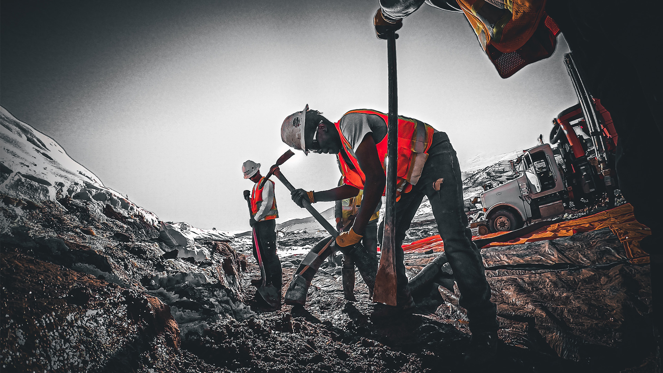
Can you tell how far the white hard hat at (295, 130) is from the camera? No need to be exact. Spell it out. One hundred eighty-six centimetres
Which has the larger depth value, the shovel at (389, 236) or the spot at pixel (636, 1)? The shovel at (389, 236)
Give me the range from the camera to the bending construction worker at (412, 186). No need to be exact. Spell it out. One hundred seventy-one centimetres
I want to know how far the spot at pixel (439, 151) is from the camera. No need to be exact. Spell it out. One hundred sixty-three centimetres
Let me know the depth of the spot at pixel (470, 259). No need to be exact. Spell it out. One hundred forty-six centimetres
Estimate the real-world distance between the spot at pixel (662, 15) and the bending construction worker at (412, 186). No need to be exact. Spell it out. One hundred nine centimetres
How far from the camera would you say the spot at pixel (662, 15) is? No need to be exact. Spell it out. Eighty-four centimetres
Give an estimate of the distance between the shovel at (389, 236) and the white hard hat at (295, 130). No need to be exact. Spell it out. Eighty-three centimetres
